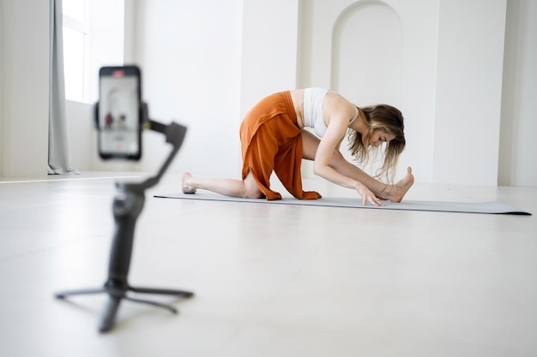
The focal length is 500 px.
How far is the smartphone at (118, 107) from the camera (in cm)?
57.2
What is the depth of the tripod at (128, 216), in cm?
63.0
